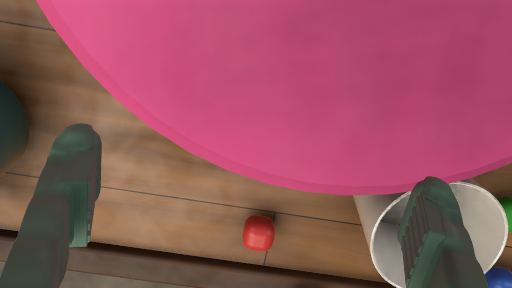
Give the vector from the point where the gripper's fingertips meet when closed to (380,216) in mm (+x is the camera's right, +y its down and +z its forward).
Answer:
(82, 31, 103)

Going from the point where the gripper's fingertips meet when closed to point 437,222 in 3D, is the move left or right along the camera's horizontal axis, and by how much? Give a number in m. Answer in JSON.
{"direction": "right", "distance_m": 0.062}

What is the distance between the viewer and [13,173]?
36.9cm

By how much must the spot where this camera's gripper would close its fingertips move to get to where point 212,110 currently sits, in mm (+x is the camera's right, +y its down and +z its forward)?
(-23, -35, 50)

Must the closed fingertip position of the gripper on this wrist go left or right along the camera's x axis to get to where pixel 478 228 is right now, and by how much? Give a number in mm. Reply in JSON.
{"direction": "right", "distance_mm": 165}

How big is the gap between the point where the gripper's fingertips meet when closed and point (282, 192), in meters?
0.20

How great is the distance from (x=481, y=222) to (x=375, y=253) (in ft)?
0.27

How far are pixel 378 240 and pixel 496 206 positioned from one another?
0.09m

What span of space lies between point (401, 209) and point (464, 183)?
4.19 inches

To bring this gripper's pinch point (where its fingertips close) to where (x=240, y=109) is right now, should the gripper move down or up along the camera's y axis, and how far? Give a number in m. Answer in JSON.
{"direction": "up", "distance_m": 0.035}

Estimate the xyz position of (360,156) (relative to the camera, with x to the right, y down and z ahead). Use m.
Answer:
(0.058, 0.007, 0.235)

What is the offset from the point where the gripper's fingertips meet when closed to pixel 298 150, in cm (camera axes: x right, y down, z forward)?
(2.3, -1.3, 5.8)

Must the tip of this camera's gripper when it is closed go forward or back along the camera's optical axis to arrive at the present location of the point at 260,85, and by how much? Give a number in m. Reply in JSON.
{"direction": "forward", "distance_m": 0.044}

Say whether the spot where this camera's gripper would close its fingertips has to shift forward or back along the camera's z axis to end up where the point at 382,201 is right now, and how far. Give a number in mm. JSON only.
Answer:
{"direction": "forward", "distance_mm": 110}

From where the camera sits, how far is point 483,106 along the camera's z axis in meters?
0.22

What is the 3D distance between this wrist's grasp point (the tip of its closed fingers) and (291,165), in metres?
0.07

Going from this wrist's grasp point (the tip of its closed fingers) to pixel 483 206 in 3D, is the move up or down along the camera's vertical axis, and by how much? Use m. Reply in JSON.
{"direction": "down", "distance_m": 0.028}

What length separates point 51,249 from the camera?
0.10 meters

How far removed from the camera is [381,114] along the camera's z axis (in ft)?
0.74

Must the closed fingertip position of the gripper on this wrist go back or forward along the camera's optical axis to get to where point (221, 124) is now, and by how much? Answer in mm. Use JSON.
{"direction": "forward", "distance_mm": 53}
